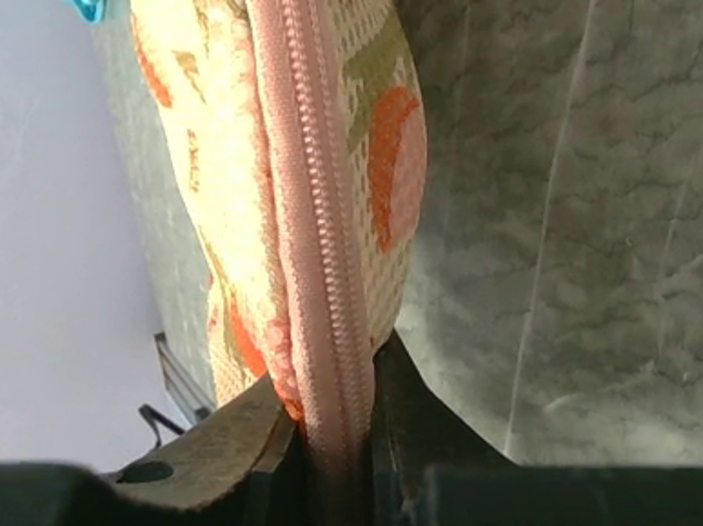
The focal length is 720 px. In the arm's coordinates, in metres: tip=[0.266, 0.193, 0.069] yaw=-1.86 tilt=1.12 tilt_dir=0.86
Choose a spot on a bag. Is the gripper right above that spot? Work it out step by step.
Bag: at (271, 44)
Going straight down, the gripper lands at: (564, 273)
Offset right in the image ≈ 0.019 m, after correcting for the viewing angle (in raw pixels, the point is left of the landing spot)
Offset up in the image ≈ 0.066 m
Image right, in the arm's axes = (cos(yaw), sin(yaw)) = (cos(-1.86), sin(-1.86)) = (-0.285, -0.958)
Image up, in the arm's axes = (-sin(yaw), cos(yaw)) = (0.958, -0.285)
Move = offset right × image right + offset up × image up = 0.019 × (-0.285, -0.958) + 0.066 × (0.958, -0.285) = (0.058, -0.037) m
Goal = tip + move = (0.266, 0.193) + (0.058, -0.037) = (0.324, 0.156) m
Distance to move = √(0.058² + (-0.037)²) = 0.069 m
Lined up (within 0.02 m)? 0.069 ≥ 0.02, so no
